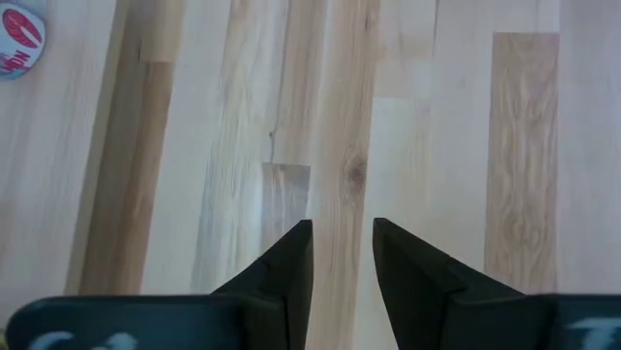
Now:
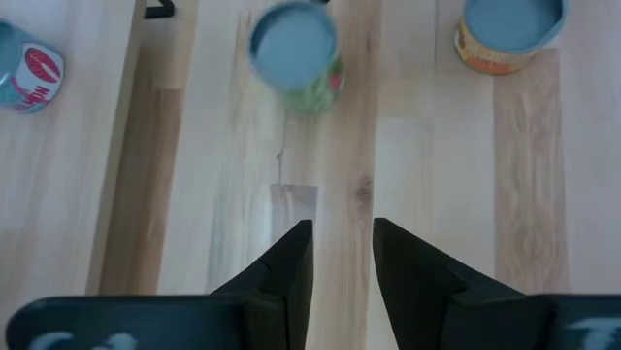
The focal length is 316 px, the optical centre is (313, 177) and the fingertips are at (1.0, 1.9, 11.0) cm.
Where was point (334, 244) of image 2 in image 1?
[325, 225]
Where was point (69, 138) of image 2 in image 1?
[51, 108]
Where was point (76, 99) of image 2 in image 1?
[58, 68]
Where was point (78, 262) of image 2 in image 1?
[60, 243]
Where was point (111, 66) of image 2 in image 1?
[96, 35]
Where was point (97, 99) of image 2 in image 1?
[81, 68]
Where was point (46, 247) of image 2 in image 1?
[24, 227]
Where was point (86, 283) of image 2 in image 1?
[69, 267]
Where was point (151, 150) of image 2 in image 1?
[139, 125]
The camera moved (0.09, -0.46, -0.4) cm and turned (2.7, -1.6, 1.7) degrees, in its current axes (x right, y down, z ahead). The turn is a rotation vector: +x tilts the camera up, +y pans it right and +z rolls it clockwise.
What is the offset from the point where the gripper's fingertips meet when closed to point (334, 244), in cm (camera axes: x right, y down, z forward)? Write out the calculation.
Match in image 1: (325, 225)
Lens distortion: small
Corrected for the turn = (325, 225) rotated by (-2.7, 1.6, -1.7) degrees = (336, 240)
Parallax in y = 240 − 244 = -4 px, too small to triangulate
Estimated depth ≈ 24.6 cm
Right of the camera = (x − centre x) × depth / focal length = (334 − 313) × 24.6 / 316 = 1.6 cm
Down from the camera = (y − centre y) × depth / focal length = (244 − 177) × 24.6 / 316 = 5.2 cm
From the fingertips = (right, down, depth) − fingertips = (1.6, 5.2, 24.6) − (1.0, 1.9, 11.0) = (0.6, 3.3, 13.6) cm
Between the fingers? no
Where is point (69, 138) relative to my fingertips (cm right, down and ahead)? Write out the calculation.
Match in image 1: (51, 108)
Lens distortion: small
Corrected for the turn = (51, 108) rotated by (-2.7, 1.6, -1.7) degrees = (66, 132)
Parallax in y = 132 − 138 = -6 px, too small to triangulate
Estimated depth ≈ 25.4 cm
Right of the camera ≈ -20.0 cm
Down from the camera ≈ -3.2 cm
From the fingertips = (right, down, depth) − fingertips = (-20.0, -3.2, 25.4) − (1.0, 1.9, 11.0) = (-21.0, -5.1, 14.4) cm
Between the fingers? no
